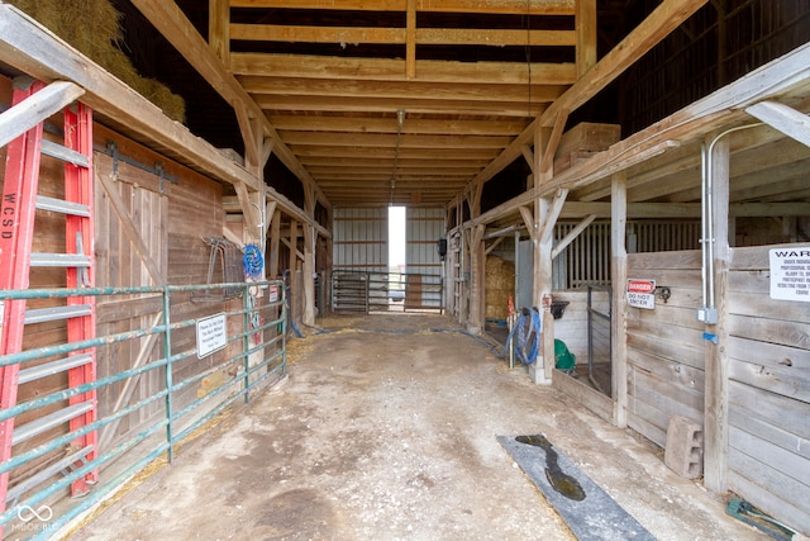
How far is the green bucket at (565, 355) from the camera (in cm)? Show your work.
Opposite edges: (561, 340), (563, 371)
Physical span ≈ 40.8 cm
Span in pixels = √((563 - 561)² + (371 - 340)²) = 31 px
Focal length ≈ 340 px
Depth = focal length × physical span / span in pixels = 340 × 40.8 / 31 = 447.5 cm
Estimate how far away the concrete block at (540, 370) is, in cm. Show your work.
Opposite edges: (540, 355), (540, 385)
Physical span ≈ 35.9 cm
Span in pixels = 385 - 355 = 30 px
Depth = focal length × physical span / span in pixels = 340 × 35.9 / 30 = 406.9 cm
